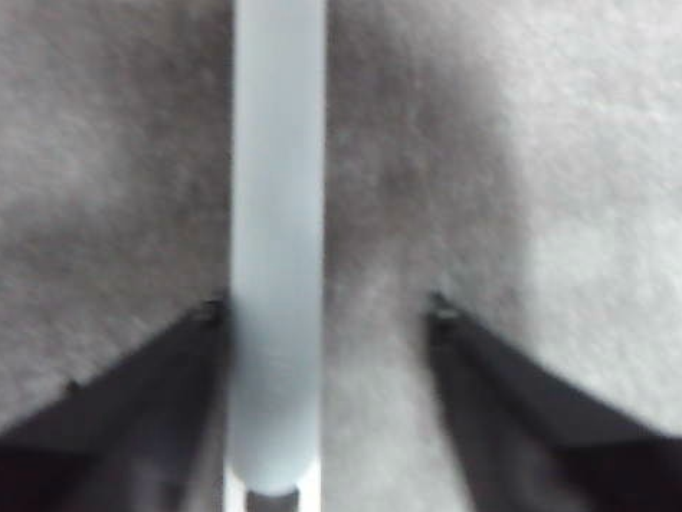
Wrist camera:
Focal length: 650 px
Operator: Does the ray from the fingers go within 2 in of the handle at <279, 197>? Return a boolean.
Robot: True
